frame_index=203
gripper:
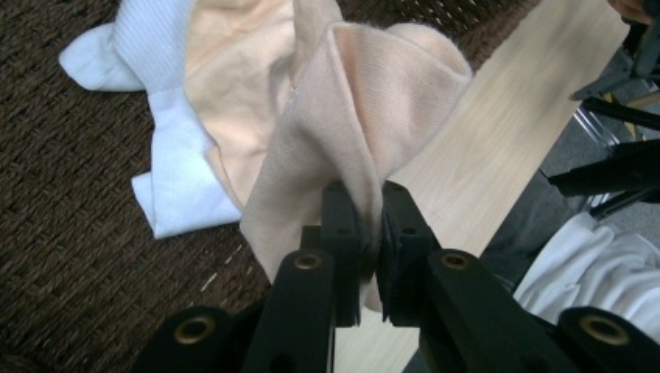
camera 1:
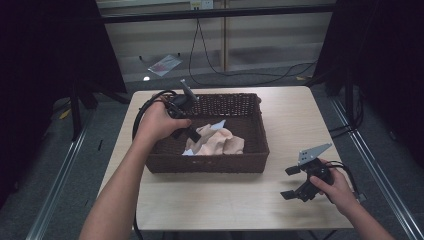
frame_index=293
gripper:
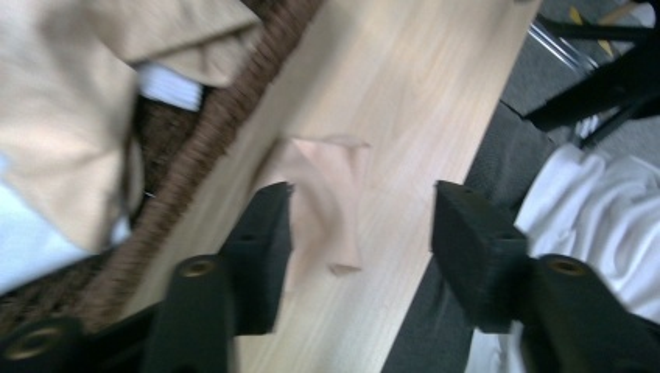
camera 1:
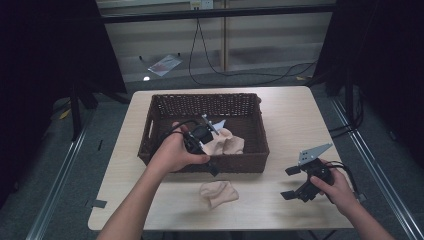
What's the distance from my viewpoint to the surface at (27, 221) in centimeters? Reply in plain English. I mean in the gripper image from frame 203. 21.5 cm from the camera.
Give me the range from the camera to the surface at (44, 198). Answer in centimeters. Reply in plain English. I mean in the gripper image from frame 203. Roughly 21.8 cm.
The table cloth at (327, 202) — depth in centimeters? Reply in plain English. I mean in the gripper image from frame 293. The depth is 23.6 cm.
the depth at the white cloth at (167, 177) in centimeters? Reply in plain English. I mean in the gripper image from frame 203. About 22.5 cm.
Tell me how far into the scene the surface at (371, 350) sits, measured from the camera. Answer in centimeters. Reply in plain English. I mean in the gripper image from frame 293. Around 24.1 cm.
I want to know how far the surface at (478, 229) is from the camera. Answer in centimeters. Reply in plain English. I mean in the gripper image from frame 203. 33.4 cm or so.
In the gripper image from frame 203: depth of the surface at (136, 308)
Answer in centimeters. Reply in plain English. 23.2 cm.
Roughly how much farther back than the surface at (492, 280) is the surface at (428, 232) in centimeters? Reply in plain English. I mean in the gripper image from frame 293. That's about 19.1 cm.
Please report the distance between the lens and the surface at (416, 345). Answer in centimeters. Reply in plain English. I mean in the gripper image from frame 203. 30.6 cm, roughly.
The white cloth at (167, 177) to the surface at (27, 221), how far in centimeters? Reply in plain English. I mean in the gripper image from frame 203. About 9.0 cm, straight-line.
